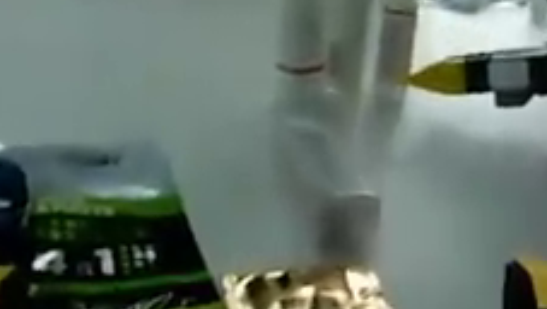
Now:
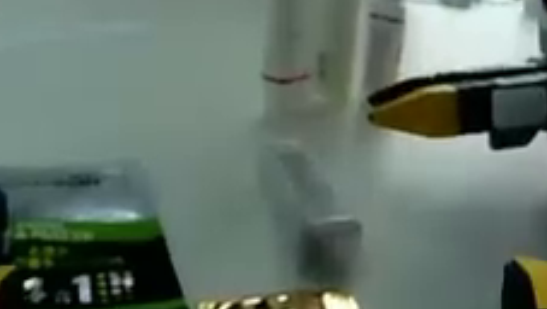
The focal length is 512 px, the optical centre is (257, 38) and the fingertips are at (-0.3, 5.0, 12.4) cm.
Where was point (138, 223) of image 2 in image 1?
[158, 199]
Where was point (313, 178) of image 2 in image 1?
[332, 156]
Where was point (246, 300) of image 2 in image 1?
[269, 273]
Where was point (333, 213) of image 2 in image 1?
[353, 188]
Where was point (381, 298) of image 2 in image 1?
[402, 271]
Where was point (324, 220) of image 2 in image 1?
[345, 194]
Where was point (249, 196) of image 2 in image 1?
[267, 175]
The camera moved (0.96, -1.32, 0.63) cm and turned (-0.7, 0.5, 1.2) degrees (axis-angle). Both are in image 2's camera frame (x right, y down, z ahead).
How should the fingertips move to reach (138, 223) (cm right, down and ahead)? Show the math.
In image 1: (158, 199)
Lens distortion: too large to triangulate
Estimated depth ≈ 23.9 cm
Right of the camera ≈ -6.0 cm
Down from the camera ≈ 9.2 cm
Offset = (right, down, depth) − fingertips = (-6.0, 9.2, 23.9) − (-0.3, 5.0, 12.4) = (-5.7, 4.2, 11.5) cm
Between the fingers? no
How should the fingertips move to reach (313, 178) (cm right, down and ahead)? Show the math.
In image 1: (332, 156)
Lens distortion: small
Corrected for the turn = (332, 156) rotated by (0.7, -0.5, -1.2) degrees = (330, 148)
Shift in y = 148 − 178 = -30 px
Pixels from centre = 148 − 38 = 110 px
Depth = (focal length × move down − pixels from centre × move ahead) ÷ shift = (512 × (-1.32) − 110 × 0.63) ÷ (-30) = (-675.84 − 69.3) ÷ (-30) = -745.14 ÷ (-30) = 24.8 cm
Right of the camera ≈ 2.8 cm
Down from the camera ≈ 7.0 cm
Offset = (right, down, depth) − fingertips = (2.8, 7.0, 24.8) − (-0.3, 5.0, 12.4) = (3.1, 2.0, 12.4) cm
Between the fingers? no
